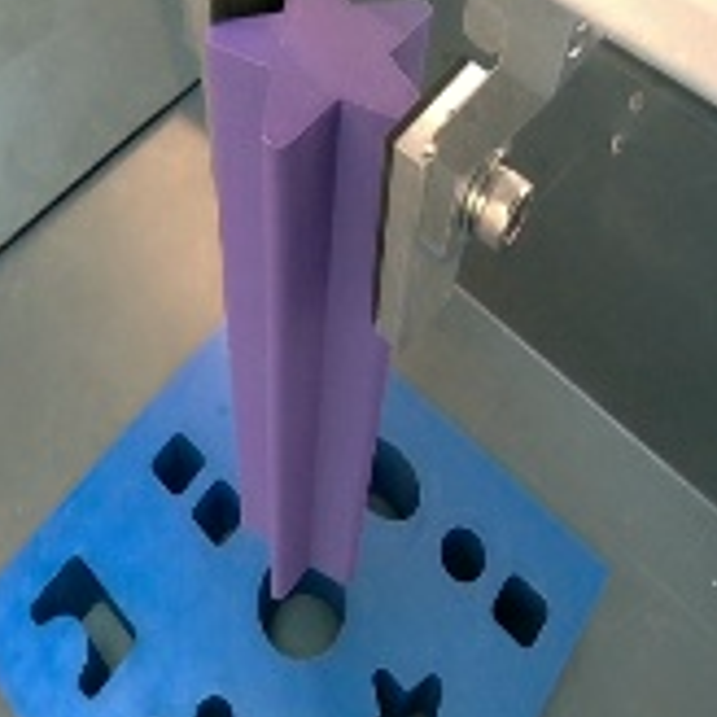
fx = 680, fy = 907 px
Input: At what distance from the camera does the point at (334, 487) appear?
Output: 18.7cm
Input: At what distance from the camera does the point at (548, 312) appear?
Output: 44.7cm
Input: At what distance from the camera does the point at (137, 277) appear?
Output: 47.2cm
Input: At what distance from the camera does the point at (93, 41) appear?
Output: 50.7cm
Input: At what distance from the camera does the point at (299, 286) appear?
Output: 13.9cm
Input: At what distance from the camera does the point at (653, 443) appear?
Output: 43.3cm
